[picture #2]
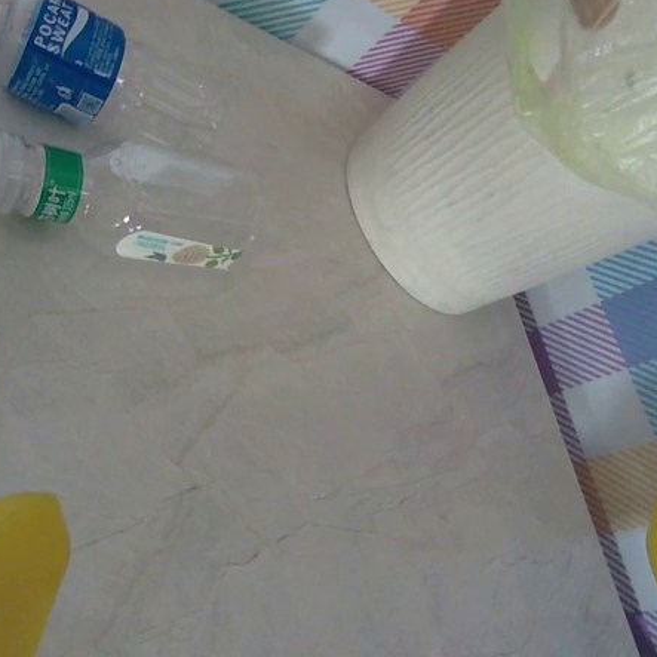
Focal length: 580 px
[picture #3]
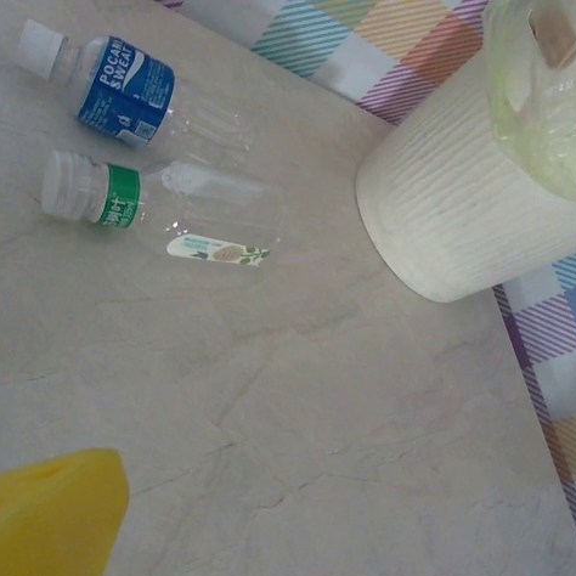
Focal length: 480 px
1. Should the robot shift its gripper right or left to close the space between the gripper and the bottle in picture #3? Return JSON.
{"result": "left"}
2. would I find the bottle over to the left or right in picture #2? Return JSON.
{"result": "left"}
